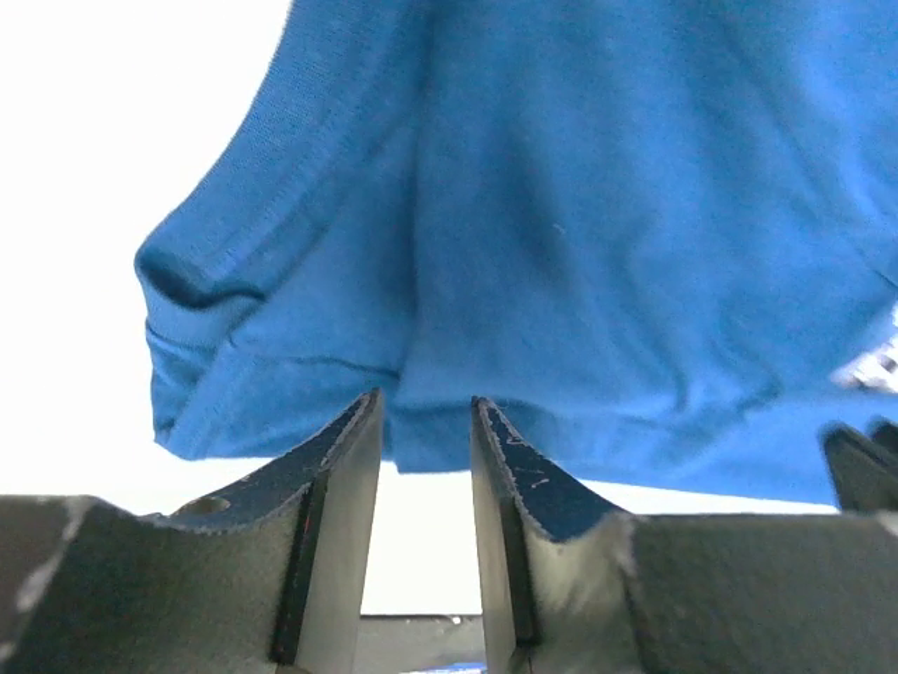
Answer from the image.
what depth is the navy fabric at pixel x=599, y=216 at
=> 17.6 centimeters.
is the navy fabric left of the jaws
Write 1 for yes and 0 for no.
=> 0
